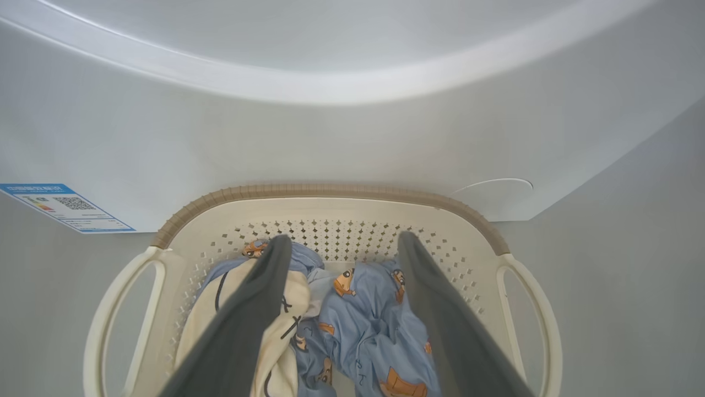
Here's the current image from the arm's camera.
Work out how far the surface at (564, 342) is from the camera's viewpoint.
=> Maybe 12.2 inches.
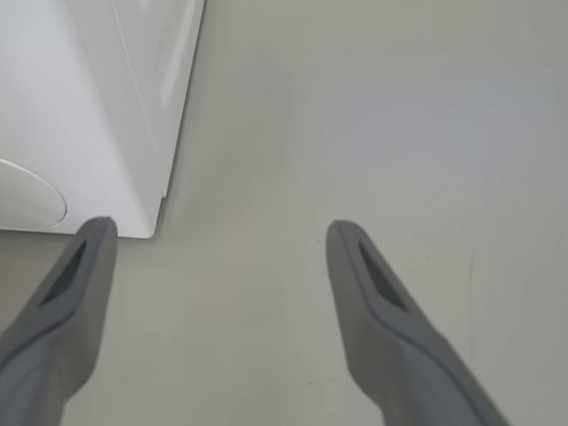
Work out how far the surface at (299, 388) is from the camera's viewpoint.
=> Maybe 13.8 inches.
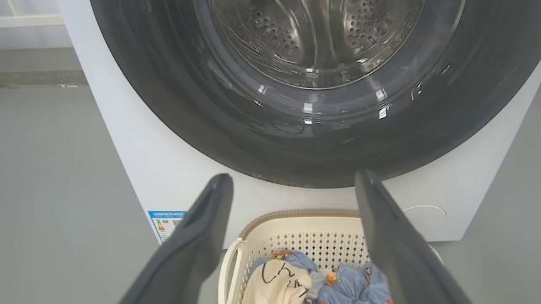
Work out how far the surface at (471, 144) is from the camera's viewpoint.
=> Maybe 16.9 inches.
